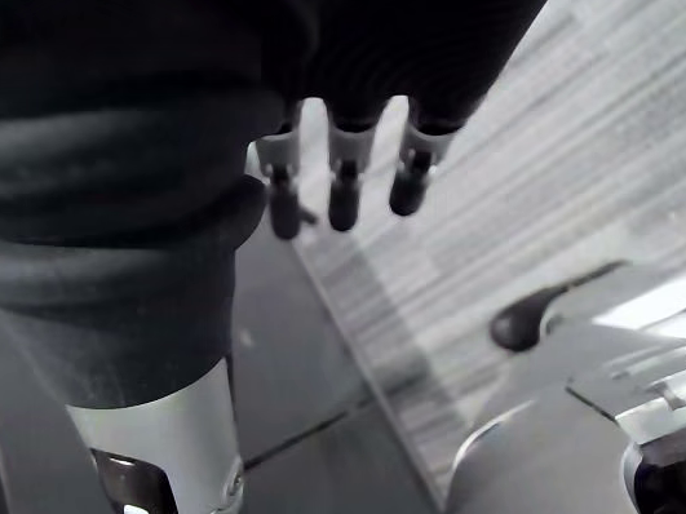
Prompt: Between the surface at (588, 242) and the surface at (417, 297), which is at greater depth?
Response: surface at (417, 297)

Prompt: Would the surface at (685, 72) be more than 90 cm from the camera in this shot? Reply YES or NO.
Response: NO.

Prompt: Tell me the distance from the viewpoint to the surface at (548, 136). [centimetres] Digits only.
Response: 55.4

